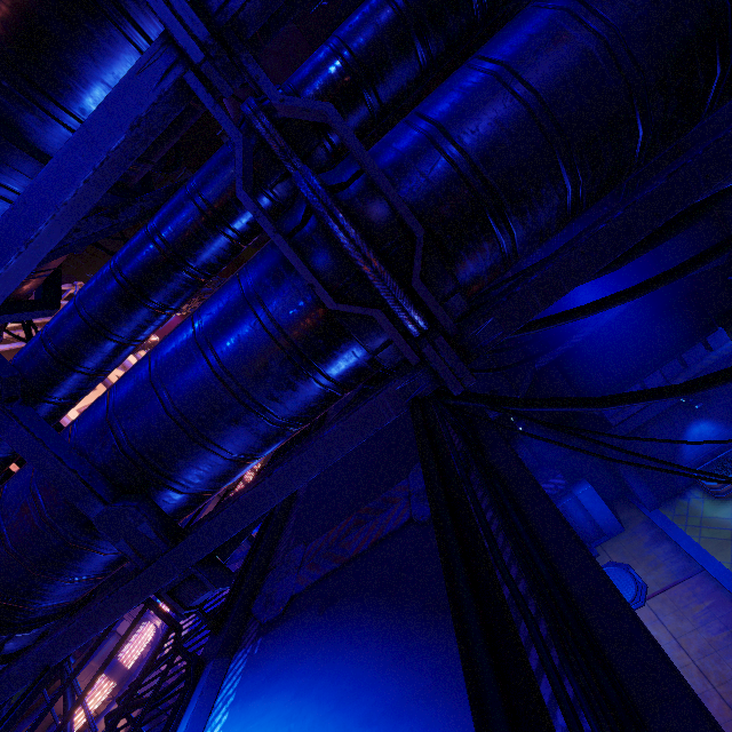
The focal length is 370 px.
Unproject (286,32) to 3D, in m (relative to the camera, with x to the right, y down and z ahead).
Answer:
(-3.31, -13.86, 15.22)

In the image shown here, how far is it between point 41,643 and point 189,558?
1642mm

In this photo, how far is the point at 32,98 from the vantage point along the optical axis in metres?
2.32

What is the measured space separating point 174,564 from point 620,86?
4149 mm

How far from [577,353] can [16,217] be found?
58.6 feet

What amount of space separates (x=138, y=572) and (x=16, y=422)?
1.33 metres

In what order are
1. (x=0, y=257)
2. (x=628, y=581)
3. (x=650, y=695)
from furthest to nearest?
(x=628, y=581) → (x=0, y=257) → (x=650, y=695)

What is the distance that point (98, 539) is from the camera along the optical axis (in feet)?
9.91

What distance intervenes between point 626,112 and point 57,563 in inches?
206

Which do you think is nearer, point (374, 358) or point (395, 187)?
point (395, 187)

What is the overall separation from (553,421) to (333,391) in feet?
54.1

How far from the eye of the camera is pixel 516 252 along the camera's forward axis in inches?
99.7

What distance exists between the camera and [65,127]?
249cm

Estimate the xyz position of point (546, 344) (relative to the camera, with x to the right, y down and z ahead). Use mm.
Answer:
(6991, -821, 14203)

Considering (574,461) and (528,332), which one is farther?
(574,461)

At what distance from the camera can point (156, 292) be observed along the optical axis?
3.23 metres

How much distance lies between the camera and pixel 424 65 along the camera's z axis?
2842mm

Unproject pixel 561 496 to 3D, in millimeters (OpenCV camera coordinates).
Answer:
(8358, 5613, 15688)

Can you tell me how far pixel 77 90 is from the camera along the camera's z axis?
93.6 inches

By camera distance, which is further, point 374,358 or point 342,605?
point 342,605

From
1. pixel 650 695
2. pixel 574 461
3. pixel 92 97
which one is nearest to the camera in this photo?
pixel 650 695

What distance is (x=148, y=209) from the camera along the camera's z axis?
319cm

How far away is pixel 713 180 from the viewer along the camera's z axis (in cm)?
190
